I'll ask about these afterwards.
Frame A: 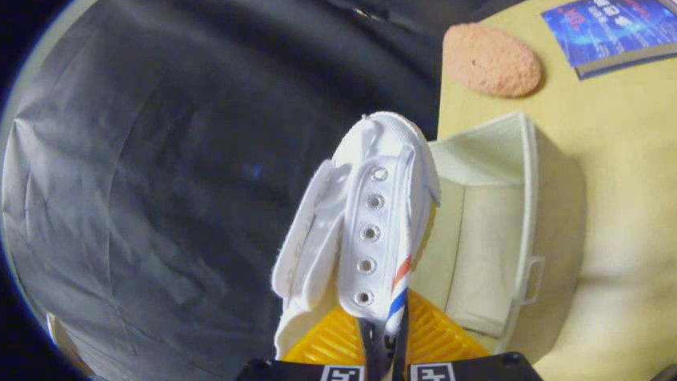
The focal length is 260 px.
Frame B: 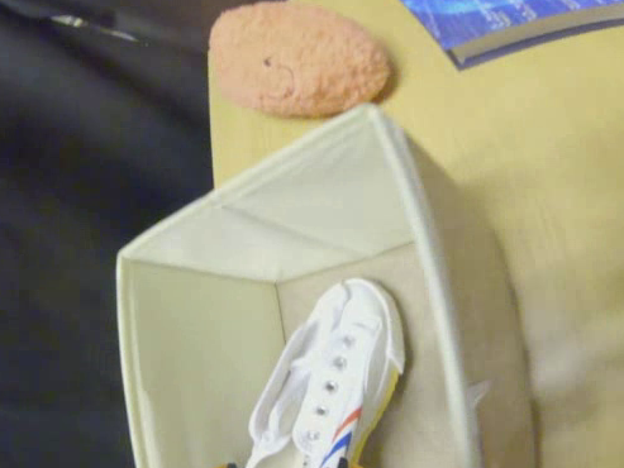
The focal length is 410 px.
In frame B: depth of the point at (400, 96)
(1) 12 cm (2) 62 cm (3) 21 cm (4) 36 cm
4
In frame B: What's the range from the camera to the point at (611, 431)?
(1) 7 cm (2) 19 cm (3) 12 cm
2
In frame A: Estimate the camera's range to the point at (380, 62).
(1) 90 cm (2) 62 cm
2
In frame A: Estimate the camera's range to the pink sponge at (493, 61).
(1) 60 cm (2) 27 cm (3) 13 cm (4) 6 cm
2
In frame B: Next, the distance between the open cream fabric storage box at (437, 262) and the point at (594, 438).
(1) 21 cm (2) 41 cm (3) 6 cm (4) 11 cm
1
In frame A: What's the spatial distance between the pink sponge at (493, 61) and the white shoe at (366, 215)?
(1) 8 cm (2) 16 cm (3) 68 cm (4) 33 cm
4
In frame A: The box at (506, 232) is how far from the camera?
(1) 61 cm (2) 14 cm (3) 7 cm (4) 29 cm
4
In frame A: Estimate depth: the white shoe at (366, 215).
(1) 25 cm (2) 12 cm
2
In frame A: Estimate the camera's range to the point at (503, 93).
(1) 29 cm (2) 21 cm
1
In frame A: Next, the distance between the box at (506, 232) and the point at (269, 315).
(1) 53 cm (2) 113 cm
1
